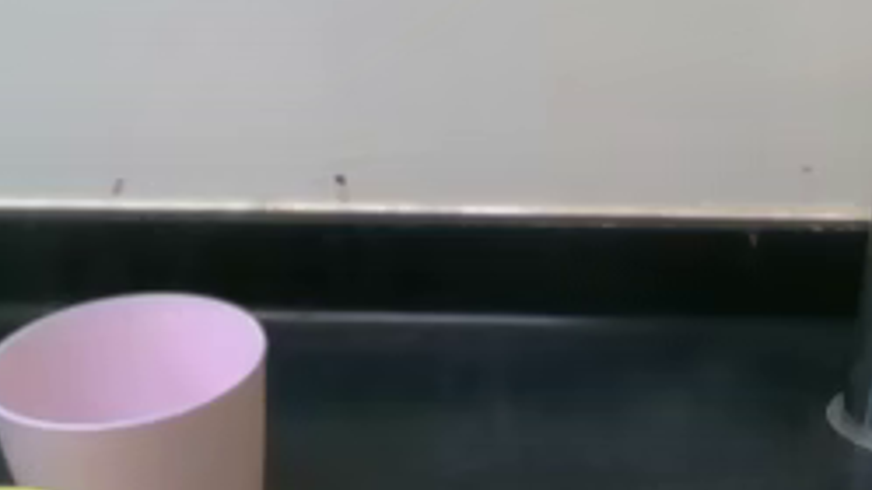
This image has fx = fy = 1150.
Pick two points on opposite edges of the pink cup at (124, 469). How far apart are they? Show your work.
Physical size ≈ 6.6 cm
Opposite edges: (12, 469), (260, 469)
Size in pixels = 260 - 12 = 248 px
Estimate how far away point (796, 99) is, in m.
0.501
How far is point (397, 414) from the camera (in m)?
0.442
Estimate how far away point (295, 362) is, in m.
0.478
